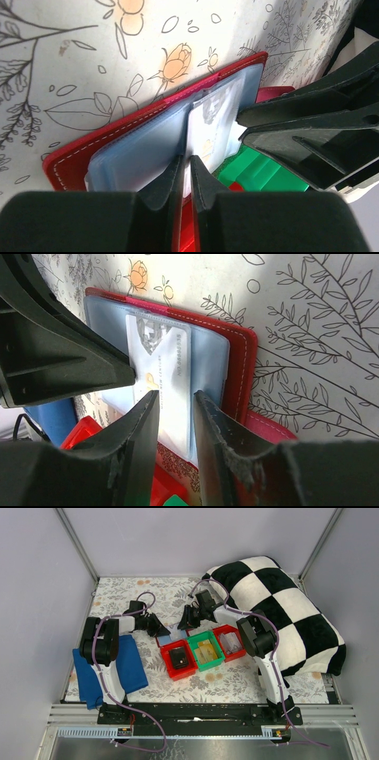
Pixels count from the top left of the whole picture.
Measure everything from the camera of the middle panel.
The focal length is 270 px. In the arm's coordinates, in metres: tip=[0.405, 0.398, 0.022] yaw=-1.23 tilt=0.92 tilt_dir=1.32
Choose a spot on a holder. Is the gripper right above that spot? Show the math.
Holder: pixel (237, 364)
Where the gripper would land: (185, 389)
Offset right in the picture: about 0.030 m
Offset up in the picture: about 0.023 m
Picture right, in the arm's axes = (cos(yaw), sin(yaw)) = (cos(-1.23), sin(-1.23)) = (0.334, -0.942)
Picture up, in the arm's axes = (-sin(yaw), cos(yaw)) = (0.942, 0.334)
Move = offset right * picture right + offset up * picture up = 0.030 * (0.334, -0.942) + 0.023 * (0.942, 0.334) = (0.032, -0.021) m
Goal = tip + move = (0.405, 0.398) + (0.032, -0.021) = (0.437, 0.377) m
Distance to move = sqrt(0.032^2 + (-0.021)^2) = 0.038 m
Lined up (within 0.02 m)? 0.038 >= 0.02, so no
